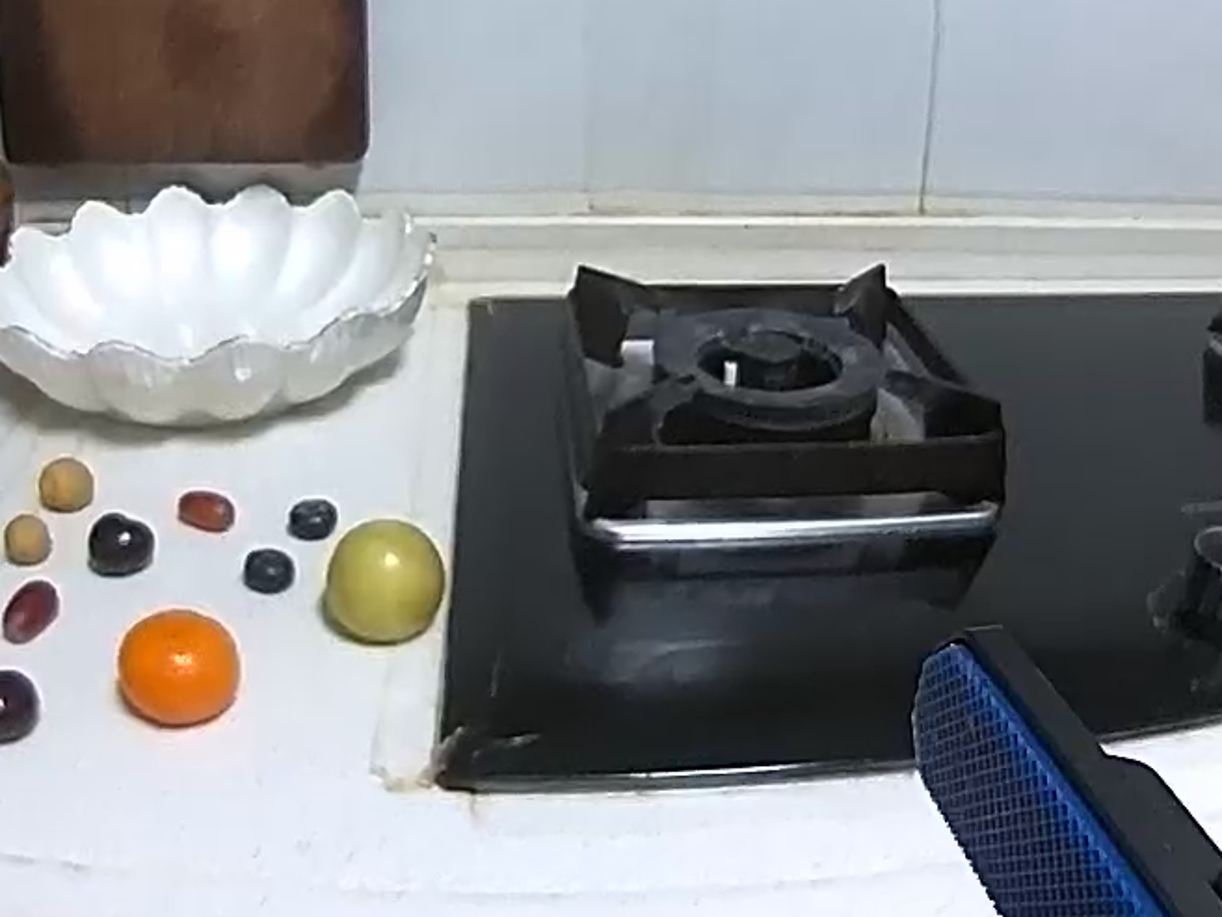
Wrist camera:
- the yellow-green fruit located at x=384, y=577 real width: 4.7cm.
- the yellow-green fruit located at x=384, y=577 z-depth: 43.2cm.
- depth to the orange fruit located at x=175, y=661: 39.2cm.
